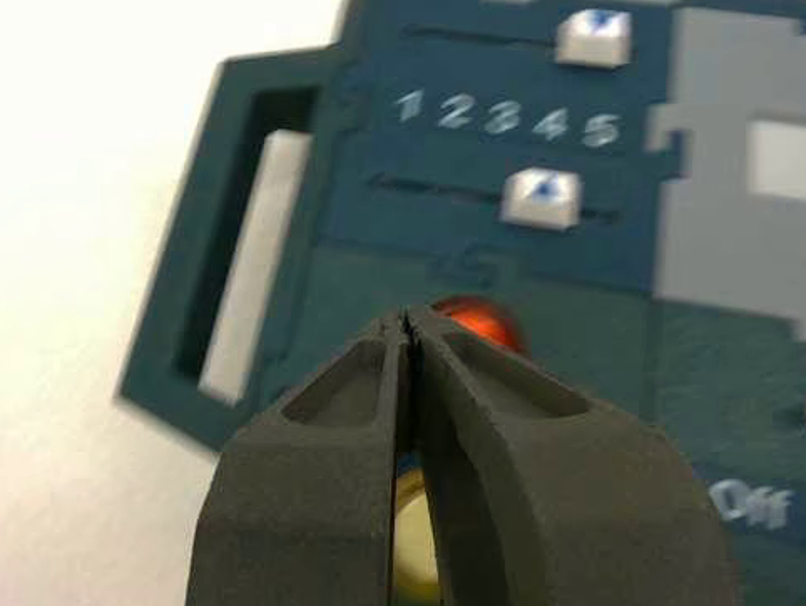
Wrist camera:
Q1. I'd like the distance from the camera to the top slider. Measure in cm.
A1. 22.3

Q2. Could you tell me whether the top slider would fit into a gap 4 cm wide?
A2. yes

